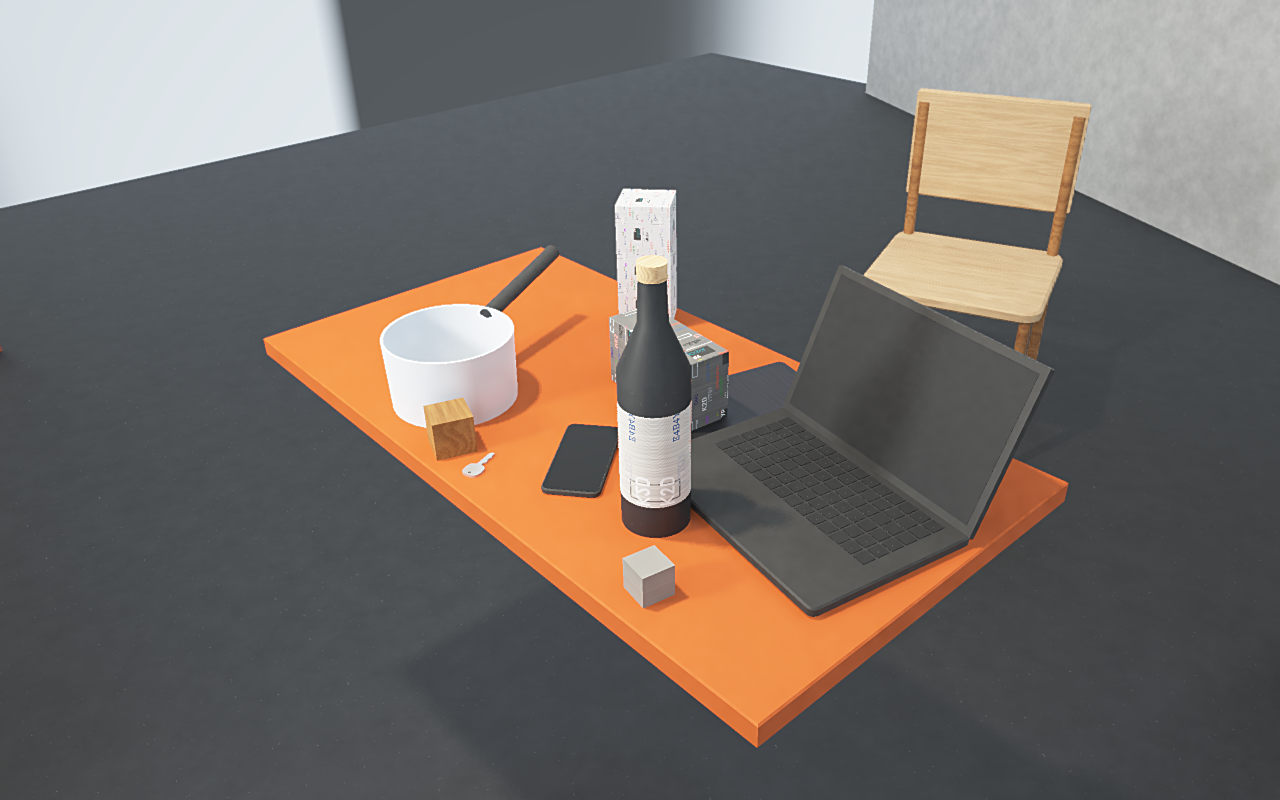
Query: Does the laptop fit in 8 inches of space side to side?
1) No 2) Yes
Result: 1
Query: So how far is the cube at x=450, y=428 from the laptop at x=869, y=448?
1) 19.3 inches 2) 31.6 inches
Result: 1
